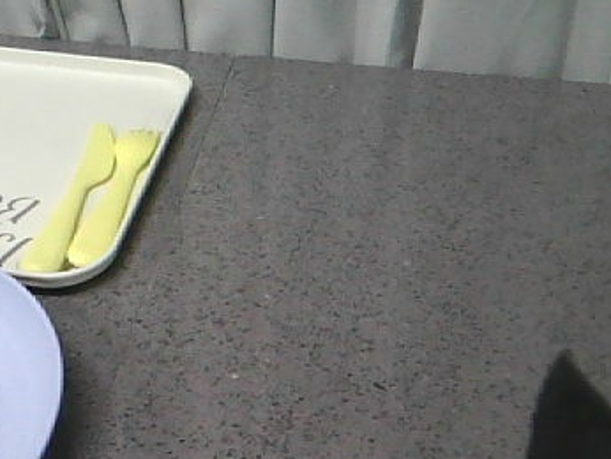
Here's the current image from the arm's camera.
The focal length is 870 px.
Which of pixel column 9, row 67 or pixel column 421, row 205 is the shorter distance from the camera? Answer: pixel column 421, row 205
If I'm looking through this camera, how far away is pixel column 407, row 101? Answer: 655 mm
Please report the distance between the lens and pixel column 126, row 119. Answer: 597 mm
